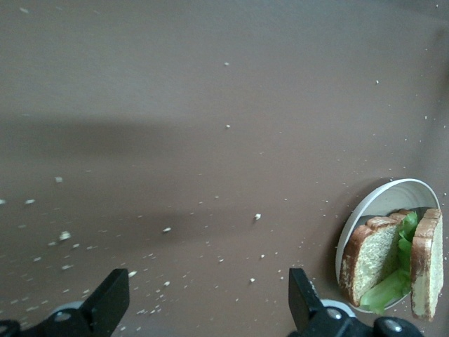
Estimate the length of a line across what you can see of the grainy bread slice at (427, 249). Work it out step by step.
Actual span ≈ 13.2 cm
Edges: (427, 210), (427, 319)
Span in pixels = 319 - 210 = 109 px
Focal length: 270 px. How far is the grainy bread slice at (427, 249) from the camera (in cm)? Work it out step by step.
Depth = focal length × actual span / span in pixels = 270 × 13.2 / 109 = 32.7 cm
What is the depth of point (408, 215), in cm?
36.6
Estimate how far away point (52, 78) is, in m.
0.207
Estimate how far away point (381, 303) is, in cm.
33.7
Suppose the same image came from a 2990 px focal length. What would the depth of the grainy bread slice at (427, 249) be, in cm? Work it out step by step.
Depth = focal length × actual span / span in pixels = 2990 × 13.2 / 109 = 362.1 cm
